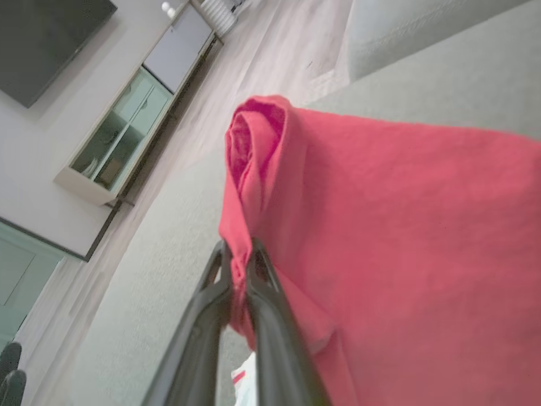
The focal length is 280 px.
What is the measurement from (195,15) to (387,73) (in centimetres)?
287.2

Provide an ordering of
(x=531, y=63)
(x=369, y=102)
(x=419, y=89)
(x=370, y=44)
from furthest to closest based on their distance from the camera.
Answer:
(x=370, y=44) → (x=369, y=102) → (x=419, y=89) → (x=531, y=63)

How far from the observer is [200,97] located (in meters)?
2.306

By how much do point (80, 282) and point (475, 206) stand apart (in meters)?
2.278

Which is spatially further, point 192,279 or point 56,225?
point 56,225

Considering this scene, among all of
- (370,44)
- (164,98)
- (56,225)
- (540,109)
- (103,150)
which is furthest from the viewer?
(164,98)

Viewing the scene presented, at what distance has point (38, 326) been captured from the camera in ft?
6.154

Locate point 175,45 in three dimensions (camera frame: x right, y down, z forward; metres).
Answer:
(-0.799, -1.324, 2.338)

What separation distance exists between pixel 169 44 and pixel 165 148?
0.870 m

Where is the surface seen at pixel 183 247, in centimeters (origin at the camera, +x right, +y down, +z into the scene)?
(-11.4, 5.8, 35.1)

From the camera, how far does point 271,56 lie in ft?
5.615

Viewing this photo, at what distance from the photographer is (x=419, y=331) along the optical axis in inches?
5.08

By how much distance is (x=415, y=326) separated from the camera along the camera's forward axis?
130 millimetres

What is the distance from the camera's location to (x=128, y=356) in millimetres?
311

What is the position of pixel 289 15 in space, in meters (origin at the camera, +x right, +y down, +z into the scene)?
(0.117, -1.223, 1.919)

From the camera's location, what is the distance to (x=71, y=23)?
1950 mm

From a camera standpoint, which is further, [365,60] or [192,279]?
[365,60]

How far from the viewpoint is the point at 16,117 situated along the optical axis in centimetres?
167.2

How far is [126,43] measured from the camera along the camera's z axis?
2.332 metres

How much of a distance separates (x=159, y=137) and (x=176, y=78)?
522 mm

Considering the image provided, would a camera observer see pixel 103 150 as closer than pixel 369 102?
No

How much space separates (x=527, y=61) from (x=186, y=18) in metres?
2.886

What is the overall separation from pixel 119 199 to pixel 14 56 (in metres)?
1.151
